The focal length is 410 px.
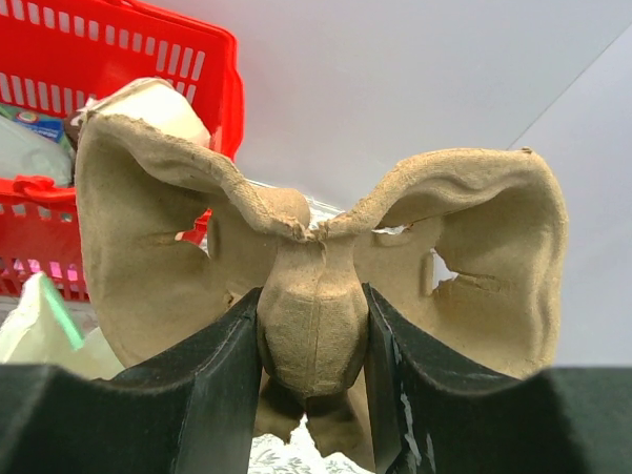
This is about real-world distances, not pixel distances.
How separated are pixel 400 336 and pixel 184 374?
0.158 feet

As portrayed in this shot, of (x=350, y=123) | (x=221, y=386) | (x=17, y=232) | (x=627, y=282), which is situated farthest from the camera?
(x=350, y=123)

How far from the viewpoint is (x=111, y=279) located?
15.8cm

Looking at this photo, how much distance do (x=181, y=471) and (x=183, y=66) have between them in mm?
575

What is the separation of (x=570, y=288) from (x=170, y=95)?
0.507 m

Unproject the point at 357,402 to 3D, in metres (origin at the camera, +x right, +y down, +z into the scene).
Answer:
(0.013, 0.053, 0.131)

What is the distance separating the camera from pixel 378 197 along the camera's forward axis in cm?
11.9

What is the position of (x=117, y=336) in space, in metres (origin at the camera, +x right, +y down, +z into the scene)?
(-0.079, 0.040, 0.162)

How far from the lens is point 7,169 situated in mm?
391

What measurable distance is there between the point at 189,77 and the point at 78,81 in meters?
0.143

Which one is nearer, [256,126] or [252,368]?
[252,368]

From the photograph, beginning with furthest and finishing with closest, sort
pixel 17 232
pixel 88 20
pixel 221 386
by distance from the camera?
pixel 88 20
pixel 17 232
pixel 221 386

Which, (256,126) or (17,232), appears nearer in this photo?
(17,232)

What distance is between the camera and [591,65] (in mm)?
547

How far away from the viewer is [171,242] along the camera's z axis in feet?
0.550

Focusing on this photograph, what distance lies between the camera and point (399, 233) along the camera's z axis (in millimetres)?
170

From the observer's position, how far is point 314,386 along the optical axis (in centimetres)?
11.7

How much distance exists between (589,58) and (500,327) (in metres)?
0.546

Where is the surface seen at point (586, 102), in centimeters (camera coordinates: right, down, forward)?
(35.4, -17.6, 53.7)

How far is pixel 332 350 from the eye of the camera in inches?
4.52

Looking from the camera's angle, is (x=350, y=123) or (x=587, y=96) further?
(x=350, y=123)

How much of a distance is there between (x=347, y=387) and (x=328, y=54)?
1.752 ft

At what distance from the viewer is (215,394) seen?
0.242 feet
